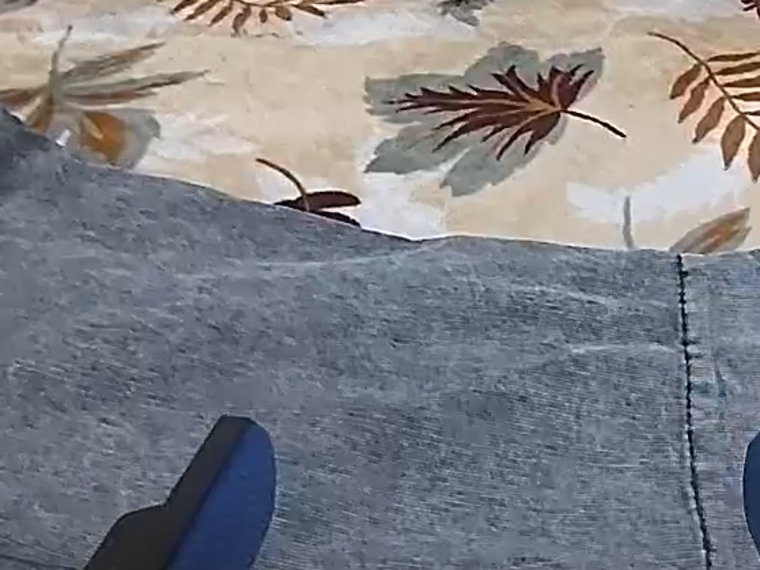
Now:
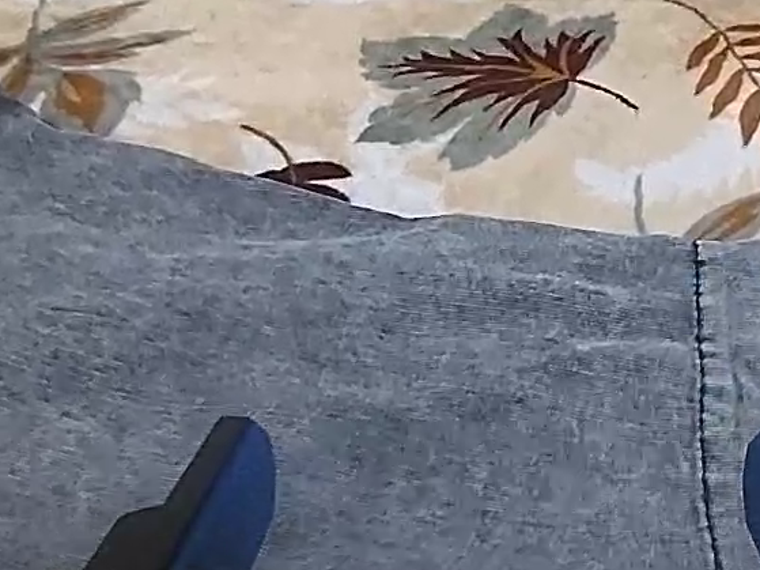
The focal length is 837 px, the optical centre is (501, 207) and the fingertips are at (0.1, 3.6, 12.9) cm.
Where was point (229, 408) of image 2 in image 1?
[250, 411]
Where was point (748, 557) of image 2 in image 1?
[738, 539]
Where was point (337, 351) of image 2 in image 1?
[354, 358]
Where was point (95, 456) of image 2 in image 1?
[134, 457]
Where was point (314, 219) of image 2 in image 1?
[329, 243]
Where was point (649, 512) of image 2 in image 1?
[642, 496]
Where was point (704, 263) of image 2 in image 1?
[688, 274]
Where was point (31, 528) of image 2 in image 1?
[76, 523]
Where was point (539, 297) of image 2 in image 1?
[536, 307]
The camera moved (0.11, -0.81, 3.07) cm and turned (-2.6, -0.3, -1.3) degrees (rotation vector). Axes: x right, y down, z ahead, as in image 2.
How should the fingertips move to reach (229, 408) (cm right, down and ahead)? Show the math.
Match in image 1: (250, 411)
Lens distortion: noticeable, but triangulation still works here
With the camera's turn undone = (250, 411) rotated by (2.6, 0.3, 1.3) degrees = (253, 365)
Shift in y = 365 - 408 = -43 px
Pixels from centre = 365 - 207 = 158 px
Depth = (focal length · move down - pixels from centre · move ahead) / shift = (837 · (-0.81) - 158 · 3.07) / (-43) = (-677.97 - 485.06) / (-43) = -1163.03 / (-43) = 27.0 cm
Right of the camera ≈ -9.3 cm
Down from the camera ≈ 6.9 cm
From the fingertips = (right, down, depth) - fingertips = (-9.3, 6.9, 27.0) - (0.1, 3.6, 12.9) = (-9.4, 3.3, 14.1) cm
Between the fingers? no
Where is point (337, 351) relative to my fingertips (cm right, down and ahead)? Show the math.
Match in image 1: (354, 358)
Lens distortion: small
With the camera's turn undone = (354, 358) rotated by (2.6, 0.3, 1.3) degrees = (357, 316)
Shift in y = 316 - 351 = -35 px
Pixels from centre = 316 - 207 = 109 px
Depth = (focal length · move down - pixels from centre · move ahead) / shift = (837 · (-0.81) - 109 · 3.07) / (-35) = (-677.97 - 334.63) / (-35) = -1012.6 / (-35) = 28.9 cm
Right of the camera ≈ -5.8 cm
Down from the camera ≈ 5.1 cm
From the fingertips = (right, down, depth) - fingertips = (-5.8, 5.1, 28.9) - (0.1, 3.6, 12.9) = (-5.9, 1.5, 16.0) cm
Between the fingers? no
